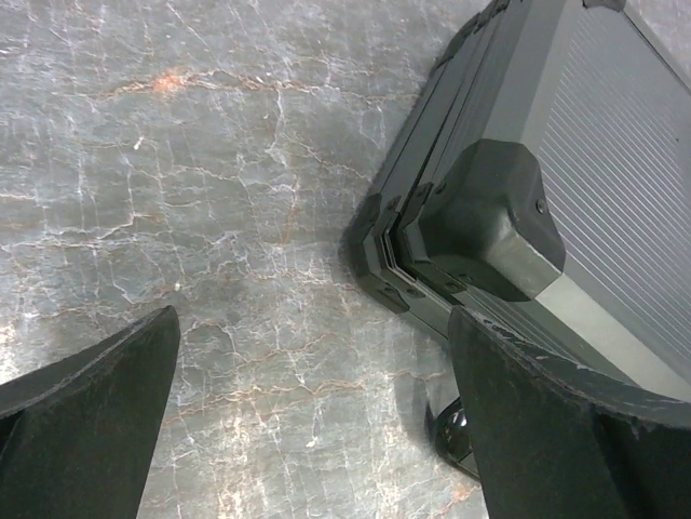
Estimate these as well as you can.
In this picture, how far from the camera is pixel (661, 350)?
around 230mm

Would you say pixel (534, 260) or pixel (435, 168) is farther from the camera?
pixel (435, 168)

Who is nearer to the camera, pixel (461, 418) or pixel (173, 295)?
pixel (173, 295)

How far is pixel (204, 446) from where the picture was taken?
around 216mm

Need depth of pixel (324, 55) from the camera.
around 283mm

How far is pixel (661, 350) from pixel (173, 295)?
around 235mm

